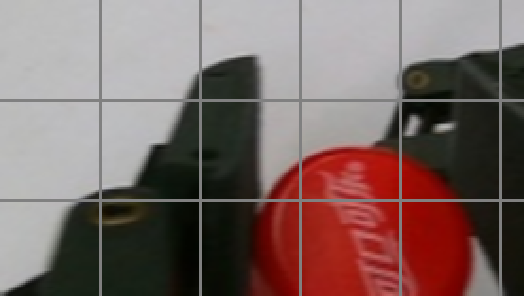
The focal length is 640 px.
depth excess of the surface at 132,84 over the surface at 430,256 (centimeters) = 24
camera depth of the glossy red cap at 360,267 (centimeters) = 9
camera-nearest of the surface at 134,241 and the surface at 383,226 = surface at 134,241
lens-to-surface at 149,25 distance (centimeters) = 35
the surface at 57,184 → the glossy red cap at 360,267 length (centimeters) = 23
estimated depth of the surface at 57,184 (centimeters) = 30
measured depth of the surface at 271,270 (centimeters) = 9
